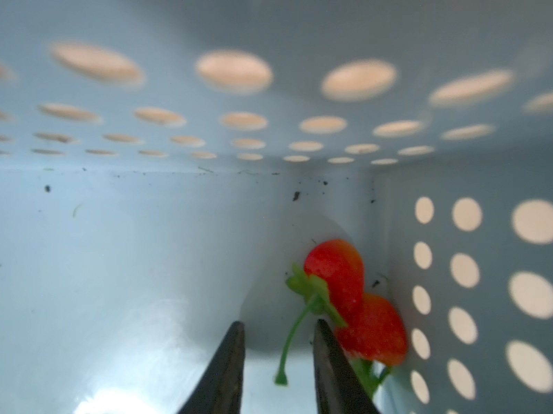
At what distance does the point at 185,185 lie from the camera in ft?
0.292

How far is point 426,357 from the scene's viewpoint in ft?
0.269

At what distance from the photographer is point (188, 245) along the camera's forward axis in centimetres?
9.1

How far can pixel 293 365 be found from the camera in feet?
0.318

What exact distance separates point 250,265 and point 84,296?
0.066 meters

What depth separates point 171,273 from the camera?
0.091 meters

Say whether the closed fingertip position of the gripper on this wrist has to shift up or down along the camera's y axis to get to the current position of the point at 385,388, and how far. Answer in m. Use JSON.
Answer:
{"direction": "down", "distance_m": 0.023}

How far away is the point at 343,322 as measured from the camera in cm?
8.8

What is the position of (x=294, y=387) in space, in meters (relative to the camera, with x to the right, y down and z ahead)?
(0.007, 0.070, 0.098)

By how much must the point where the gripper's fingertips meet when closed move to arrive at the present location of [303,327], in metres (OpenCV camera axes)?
(0.013, -0.004, 0.000)

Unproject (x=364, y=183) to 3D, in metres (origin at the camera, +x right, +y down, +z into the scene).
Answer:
(0.036, -0.009, 0.097)

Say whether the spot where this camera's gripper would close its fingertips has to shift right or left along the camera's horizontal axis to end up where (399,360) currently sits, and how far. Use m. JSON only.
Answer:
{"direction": "right", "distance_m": 0.048}

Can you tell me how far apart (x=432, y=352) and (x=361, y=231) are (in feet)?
0.144

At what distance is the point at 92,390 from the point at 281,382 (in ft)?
0.250

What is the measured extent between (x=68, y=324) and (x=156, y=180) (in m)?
0.064

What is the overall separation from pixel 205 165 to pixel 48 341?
90 mm

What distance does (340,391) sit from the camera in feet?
0.207

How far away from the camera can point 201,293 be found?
0.302 ft

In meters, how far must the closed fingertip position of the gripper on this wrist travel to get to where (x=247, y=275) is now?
0.026

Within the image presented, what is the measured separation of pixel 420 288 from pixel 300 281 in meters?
0.043

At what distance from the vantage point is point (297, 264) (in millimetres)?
95

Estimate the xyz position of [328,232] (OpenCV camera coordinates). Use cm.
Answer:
(2.1, 1.0, 9.7)
